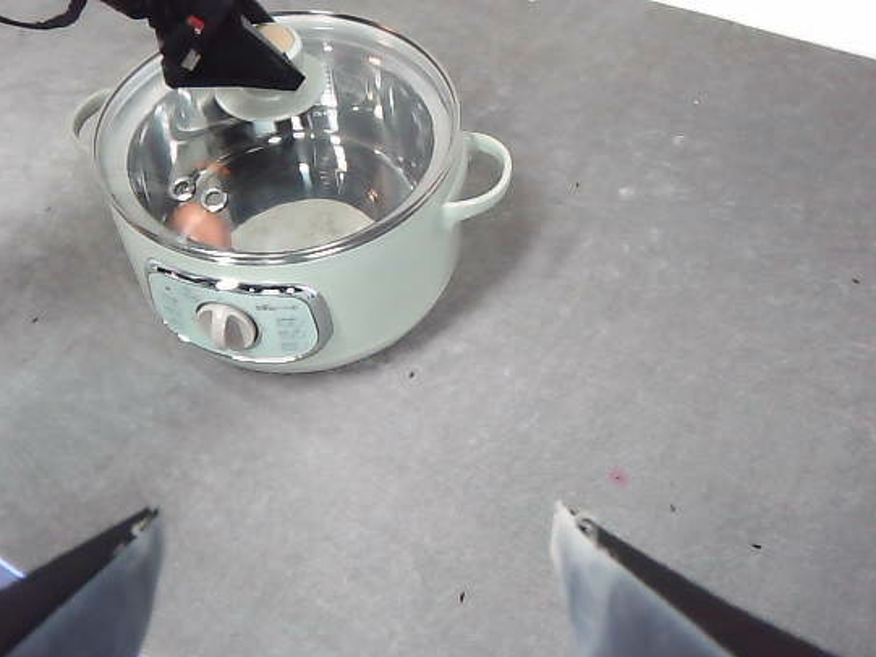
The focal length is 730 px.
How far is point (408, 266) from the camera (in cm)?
46.5
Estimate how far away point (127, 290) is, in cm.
58.0
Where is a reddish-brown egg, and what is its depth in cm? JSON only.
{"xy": [203, 224], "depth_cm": 52.1}
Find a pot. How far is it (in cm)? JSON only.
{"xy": [327, 306], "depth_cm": 45.0}
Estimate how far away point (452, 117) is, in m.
0.474
